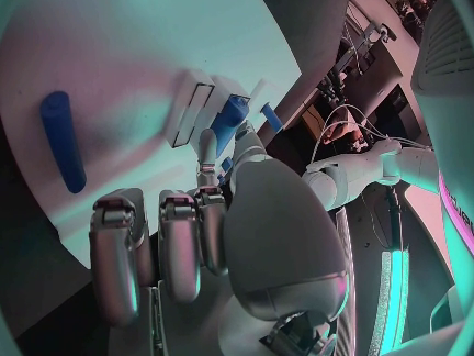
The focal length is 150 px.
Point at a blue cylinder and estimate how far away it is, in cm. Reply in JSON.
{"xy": [236, 109], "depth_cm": 12.2}
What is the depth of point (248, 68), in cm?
13.8
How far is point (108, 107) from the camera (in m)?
0.063
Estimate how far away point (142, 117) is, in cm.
8.8
